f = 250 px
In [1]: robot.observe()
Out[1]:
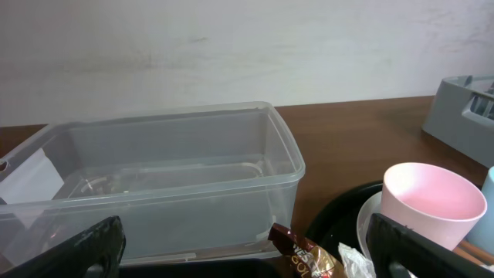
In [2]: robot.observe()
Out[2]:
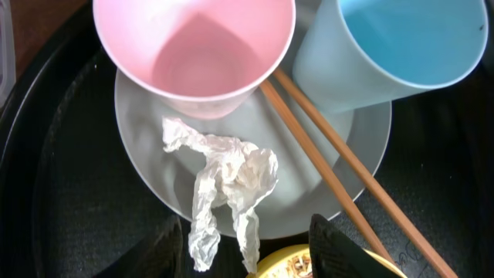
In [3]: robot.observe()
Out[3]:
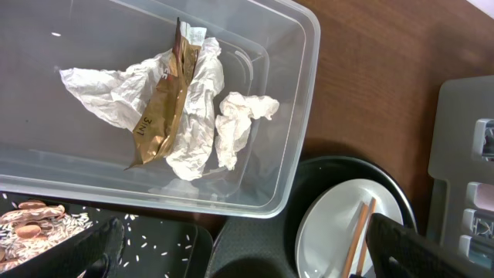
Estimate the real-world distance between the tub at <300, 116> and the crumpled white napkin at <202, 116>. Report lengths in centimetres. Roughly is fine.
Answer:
10
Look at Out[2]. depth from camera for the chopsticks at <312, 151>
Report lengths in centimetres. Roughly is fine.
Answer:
17
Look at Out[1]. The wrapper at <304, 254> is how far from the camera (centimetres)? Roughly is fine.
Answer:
22
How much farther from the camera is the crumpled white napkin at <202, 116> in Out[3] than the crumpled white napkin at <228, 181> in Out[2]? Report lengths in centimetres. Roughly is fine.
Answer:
13
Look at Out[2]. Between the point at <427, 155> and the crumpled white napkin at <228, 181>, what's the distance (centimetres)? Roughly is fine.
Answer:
17
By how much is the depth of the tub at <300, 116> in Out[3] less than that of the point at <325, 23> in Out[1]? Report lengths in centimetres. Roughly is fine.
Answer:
33
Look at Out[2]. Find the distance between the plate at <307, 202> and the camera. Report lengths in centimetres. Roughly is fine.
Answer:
18
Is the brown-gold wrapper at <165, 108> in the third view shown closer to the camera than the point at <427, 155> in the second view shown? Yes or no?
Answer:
No.
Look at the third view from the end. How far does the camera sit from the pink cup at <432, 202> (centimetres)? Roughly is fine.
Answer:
29
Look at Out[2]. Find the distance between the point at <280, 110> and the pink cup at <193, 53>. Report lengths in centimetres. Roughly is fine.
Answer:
7
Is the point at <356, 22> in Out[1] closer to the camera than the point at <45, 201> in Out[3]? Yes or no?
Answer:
No.
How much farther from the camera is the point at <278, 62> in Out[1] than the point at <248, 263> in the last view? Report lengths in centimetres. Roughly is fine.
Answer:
27
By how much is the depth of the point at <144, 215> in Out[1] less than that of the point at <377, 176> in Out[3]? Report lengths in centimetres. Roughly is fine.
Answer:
14
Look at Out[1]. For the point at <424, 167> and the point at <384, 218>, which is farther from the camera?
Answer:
point at <424, 167>
